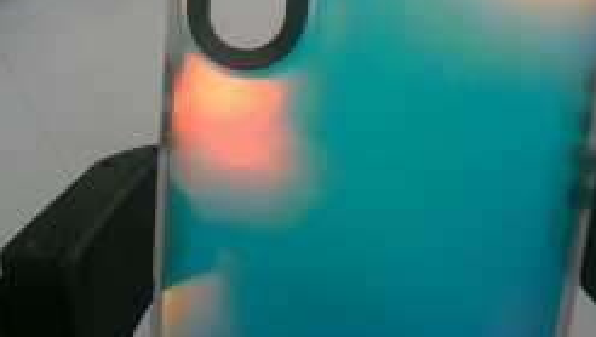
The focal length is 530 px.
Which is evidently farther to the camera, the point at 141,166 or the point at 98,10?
the point at 98,10

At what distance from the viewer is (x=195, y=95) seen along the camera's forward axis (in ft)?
0.251

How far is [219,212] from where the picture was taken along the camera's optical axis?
7.8cm

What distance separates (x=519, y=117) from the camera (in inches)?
2.90

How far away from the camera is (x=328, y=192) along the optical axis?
0.077 m

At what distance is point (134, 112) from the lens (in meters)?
0.263

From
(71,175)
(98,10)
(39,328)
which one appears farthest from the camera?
(98,10)

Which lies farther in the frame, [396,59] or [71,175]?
[71,175]

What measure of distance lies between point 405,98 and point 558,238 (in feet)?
0.102

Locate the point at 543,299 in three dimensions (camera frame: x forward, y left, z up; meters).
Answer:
(0.079, -0.037, -0.020)

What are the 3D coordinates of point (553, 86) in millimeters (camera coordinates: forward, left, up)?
(73, -36, 12)

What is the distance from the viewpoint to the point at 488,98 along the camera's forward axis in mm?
74

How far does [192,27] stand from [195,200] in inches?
0.98

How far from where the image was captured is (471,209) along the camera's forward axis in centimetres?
7.6

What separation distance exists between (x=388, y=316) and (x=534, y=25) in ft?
0.156

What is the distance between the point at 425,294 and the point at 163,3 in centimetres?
26.4

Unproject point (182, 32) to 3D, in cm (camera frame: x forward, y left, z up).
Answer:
(7.6, 1.7, 2.0)

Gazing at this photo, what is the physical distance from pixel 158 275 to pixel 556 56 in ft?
0.217

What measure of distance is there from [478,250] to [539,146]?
1.7cm

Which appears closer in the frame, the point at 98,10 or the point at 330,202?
the point at 330,202

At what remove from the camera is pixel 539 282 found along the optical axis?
3.08 inches

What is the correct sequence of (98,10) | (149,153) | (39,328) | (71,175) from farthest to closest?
(98,10)
(71,175)
(149,153)
(39,328)

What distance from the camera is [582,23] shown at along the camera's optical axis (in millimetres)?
72
